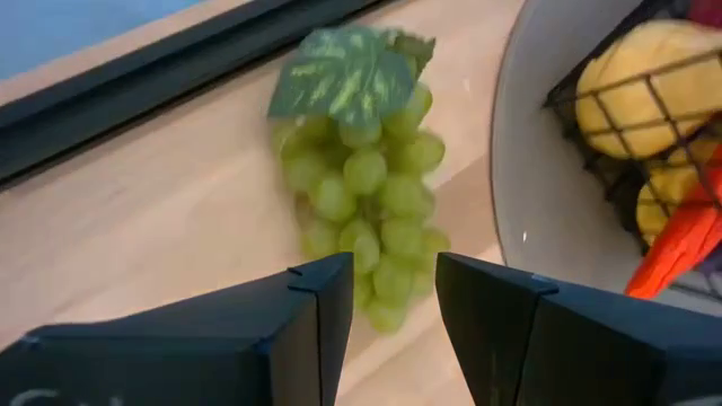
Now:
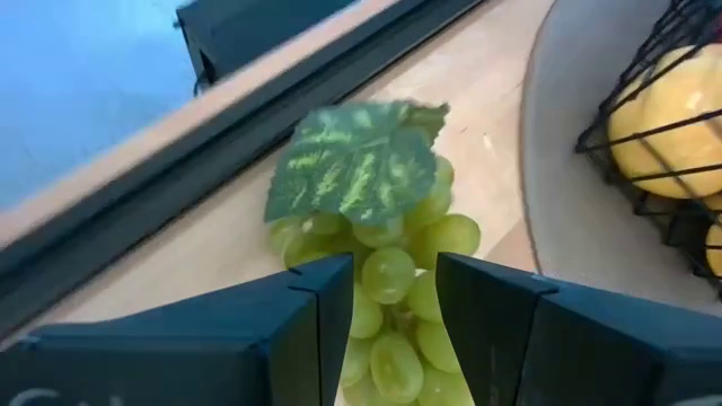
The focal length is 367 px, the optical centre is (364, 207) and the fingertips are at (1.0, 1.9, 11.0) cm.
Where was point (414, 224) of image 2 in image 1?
[390, 134]
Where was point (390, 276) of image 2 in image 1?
[365, 173]
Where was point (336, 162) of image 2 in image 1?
[330, 74]
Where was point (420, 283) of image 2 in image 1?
[389, 183]
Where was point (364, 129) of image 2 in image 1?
[357, 49]
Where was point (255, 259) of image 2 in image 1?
[252, 148]
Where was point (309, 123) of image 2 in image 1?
[312, 39]
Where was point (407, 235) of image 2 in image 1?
[384, 143]
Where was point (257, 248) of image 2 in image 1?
[255, 138]
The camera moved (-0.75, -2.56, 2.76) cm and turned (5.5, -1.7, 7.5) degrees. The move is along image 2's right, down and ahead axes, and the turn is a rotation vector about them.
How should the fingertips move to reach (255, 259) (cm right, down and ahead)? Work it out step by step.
Same point in image 1: (252, 148)
Lens distortion: small
With the camera's turn undone = (252, 148) rotated by (-5.5, 1.7, -7.5) degrees = (260, 198)
Shift in y = 198 - 259 = -61 px
Pixels from centre = 198 - 207 = -9 px
Depth = (focal length * move down - pixels from centre * move ahead) / shift = (367 * (-2.56) - (-9) * 2.76) / (-61) = (-939.52 - (-24.84)) / (-61) = -914.68 / (-61) = 15.0 cm
Right of the camera = (x - centre x) * depth / focal length = (255 - 364) * 15.0 / 367 = -4.5 cm
Down from the camera = (y - centre y) * depth / focal length = (259 - 207) * 15.0 / 367 = 2.1 cm
From the fingertips = (right, down, depth) - fingertips = (-4.5, 2.1, 15.0) - (1.0, 1.9, 11.0) = (-5.5, 0.2, 4.0) cm
Is that point where the fingertips would close? no
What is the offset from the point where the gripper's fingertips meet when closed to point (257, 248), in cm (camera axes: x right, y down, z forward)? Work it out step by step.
Same point in image 1: (255, 138)
Lens distortion: small
With the camera's turn undone = (255, 138) rotated by (-5.5, 1.7, -7.5) degrees = (262, 188)
Shift in y = 188 - 248 = -60 px
Pixels from centre = 188 - 207 = -19 px
Depth = (focal length * move down - pixels from centre * move ahead) / shift = (367 * (-2.56) - (-19) * 2.76) / (-60) = (-939.52 - (-52.44)) / (-60) = -887.08 / (-60) = 14.8 cm
Right of the camera = (x - centre x) * depth / focal length = (257 - 364) * 14.8 / 367 = -4.3 cm
Down from the camera = (y - centre y) * depth / focal length = (248 - 207) * 14.8 / 367 = 1.7 cm
From the fingertips = (right, down, depth) - fingertips = (-4.3, 1.7, 14.8) - (1.0, 1.9, 11.0) = (-5.3, -0.2, 3.8) cm
Is that point where the fingertips would close? no
